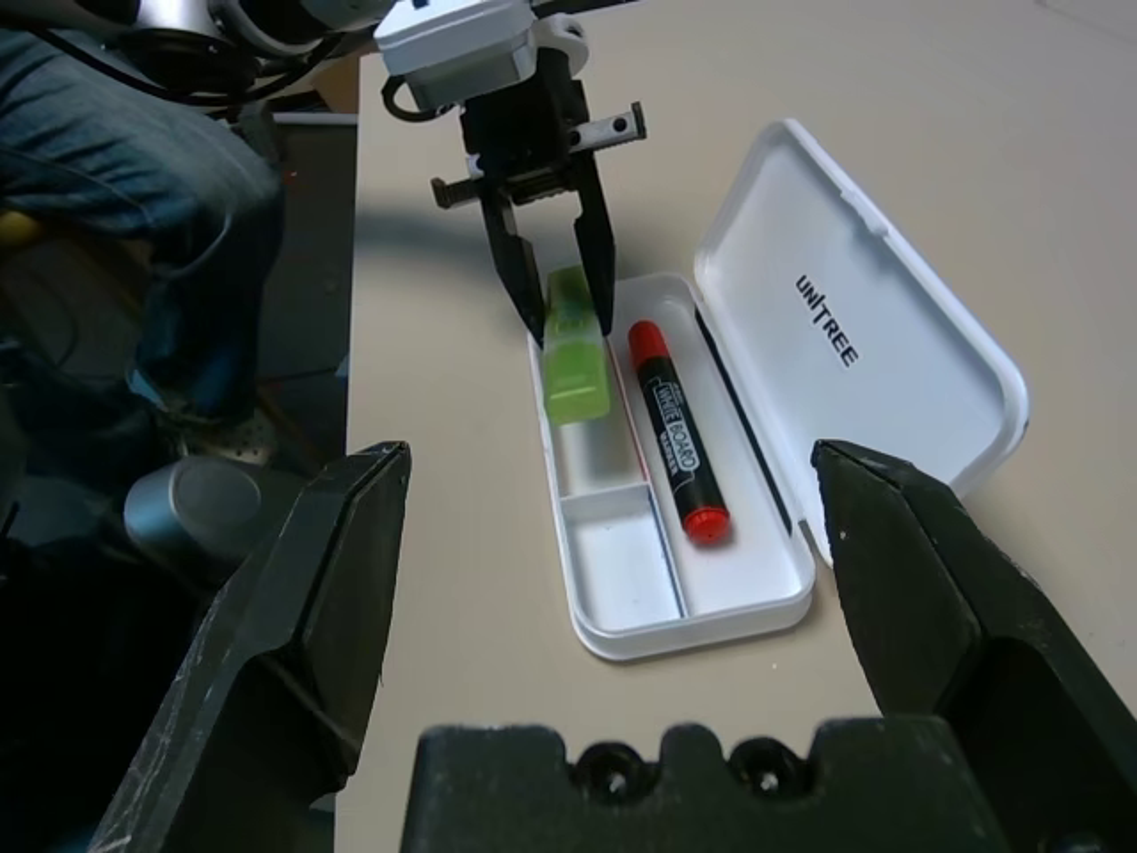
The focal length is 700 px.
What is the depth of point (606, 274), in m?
0.305
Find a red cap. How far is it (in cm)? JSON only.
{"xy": [704, 525], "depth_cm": 25.6}
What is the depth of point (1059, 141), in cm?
42.8
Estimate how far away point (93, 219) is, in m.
0.750
